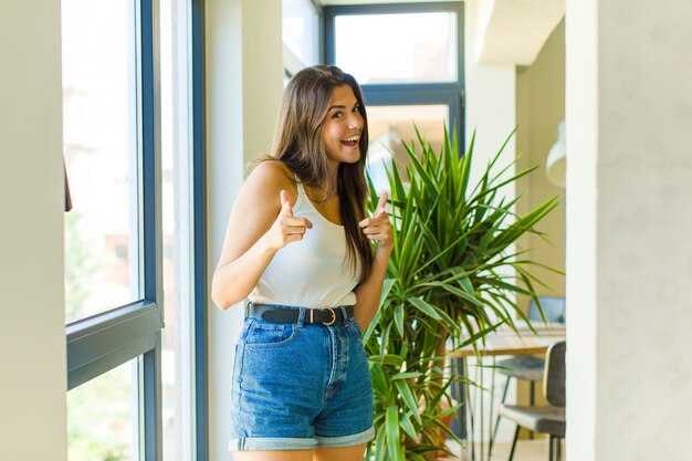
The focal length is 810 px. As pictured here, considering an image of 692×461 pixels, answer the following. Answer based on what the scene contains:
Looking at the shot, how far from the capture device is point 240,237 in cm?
175

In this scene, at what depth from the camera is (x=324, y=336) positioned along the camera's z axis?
176cm

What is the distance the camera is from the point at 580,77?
1.78 m

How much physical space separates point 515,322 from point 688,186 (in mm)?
3172

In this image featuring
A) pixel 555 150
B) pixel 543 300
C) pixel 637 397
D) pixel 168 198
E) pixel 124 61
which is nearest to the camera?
pixel 637 397

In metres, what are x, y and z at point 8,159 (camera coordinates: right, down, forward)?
(-0.55, -0.11, 1.31)

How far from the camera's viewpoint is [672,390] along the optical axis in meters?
1.67

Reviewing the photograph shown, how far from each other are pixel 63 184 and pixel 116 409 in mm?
985

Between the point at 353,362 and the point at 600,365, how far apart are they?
0.53m

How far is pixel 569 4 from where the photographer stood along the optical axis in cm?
187

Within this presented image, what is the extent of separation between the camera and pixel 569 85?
6.16 ft

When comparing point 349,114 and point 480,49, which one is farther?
point 480,49

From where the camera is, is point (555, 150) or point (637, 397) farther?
point (555, 150)

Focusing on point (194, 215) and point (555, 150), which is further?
point (555, 150)

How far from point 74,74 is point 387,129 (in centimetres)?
405

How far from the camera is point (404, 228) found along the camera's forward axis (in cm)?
285

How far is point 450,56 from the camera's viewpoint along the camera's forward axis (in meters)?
5.97

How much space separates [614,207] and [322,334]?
67 centimetres

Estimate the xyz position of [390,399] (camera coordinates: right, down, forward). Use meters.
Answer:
(0.16, 0.59, 2.82)

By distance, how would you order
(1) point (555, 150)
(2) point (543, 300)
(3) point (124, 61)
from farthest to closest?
(2) point (543, 300), (1) point (555, 150), (3) point (124, 61)

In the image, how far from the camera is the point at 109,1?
224 centimetres

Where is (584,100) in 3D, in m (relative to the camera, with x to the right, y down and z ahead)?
(0.52, -0.28, 1.75)

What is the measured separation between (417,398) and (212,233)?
97cm
